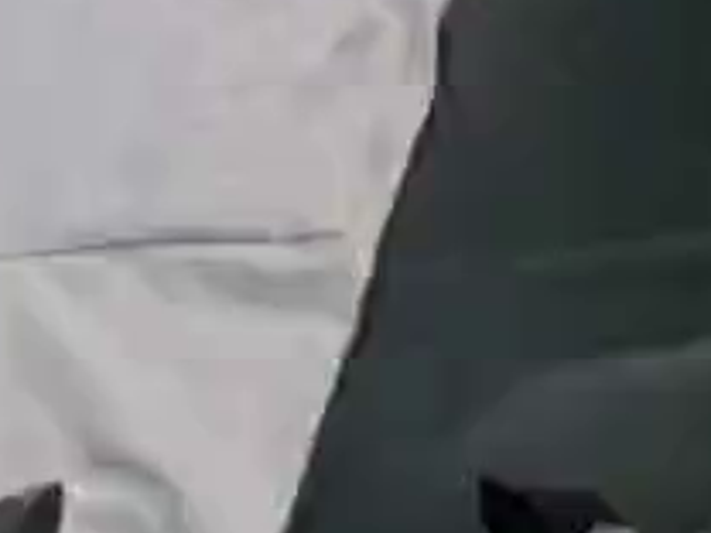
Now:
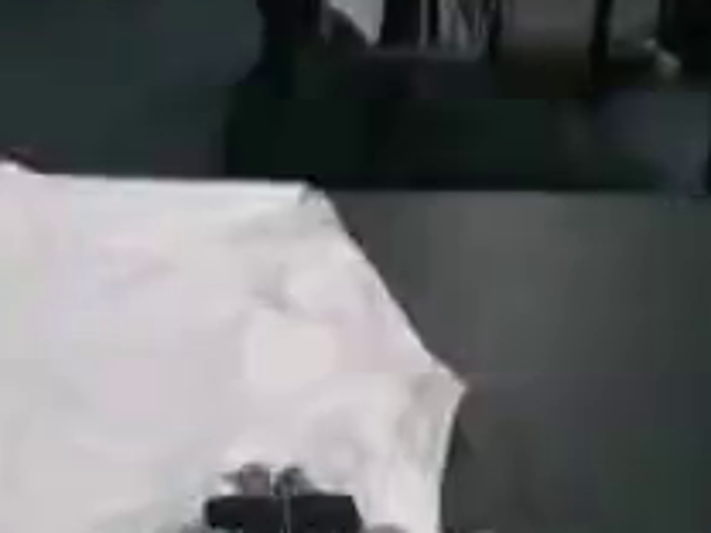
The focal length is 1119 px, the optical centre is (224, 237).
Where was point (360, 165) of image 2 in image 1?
out of view
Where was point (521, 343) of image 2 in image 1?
out of view
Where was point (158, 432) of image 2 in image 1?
out of view
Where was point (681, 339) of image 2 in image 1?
out of view
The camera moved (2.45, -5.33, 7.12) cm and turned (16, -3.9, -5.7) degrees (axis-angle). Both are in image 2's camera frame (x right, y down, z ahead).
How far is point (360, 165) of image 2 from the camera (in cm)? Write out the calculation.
In image 1: out of view, so can't triangulate
Estimated depth ≈ 158.3 cm
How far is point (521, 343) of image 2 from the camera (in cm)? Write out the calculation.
In image 1: out of view, so can't triangulate
Estimated depth ≈ 46.5 cm
